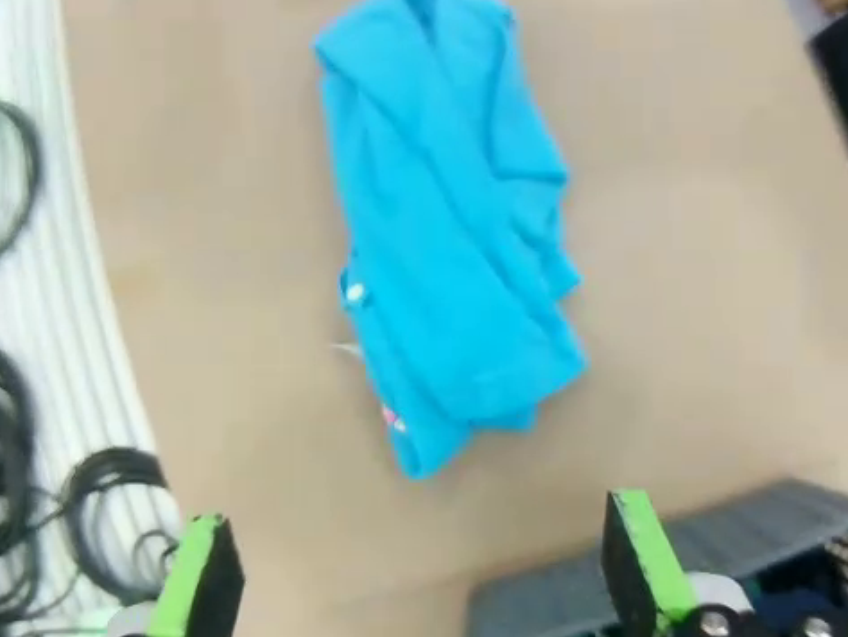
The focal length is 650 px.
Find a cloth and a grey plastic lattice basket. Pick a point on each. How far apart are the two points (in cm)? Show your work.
Cloth: at (449, 169), depth ≈ 40.4 cm
Grey plastic lattice basket: at (526, 612), depth ≈ 37.4 cm
Difference across the image ≈ 27.8 cm
Depth difference = 40.4 - 37.4 = 3.0 cm
Distance = √(difference across the image² + depth difference²) = √(27.8² + 3.0²) = 28.0 cm
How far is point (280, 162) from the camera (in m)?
0.453
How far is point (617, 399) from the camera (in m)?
0.453
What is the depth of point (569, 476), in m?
0.456
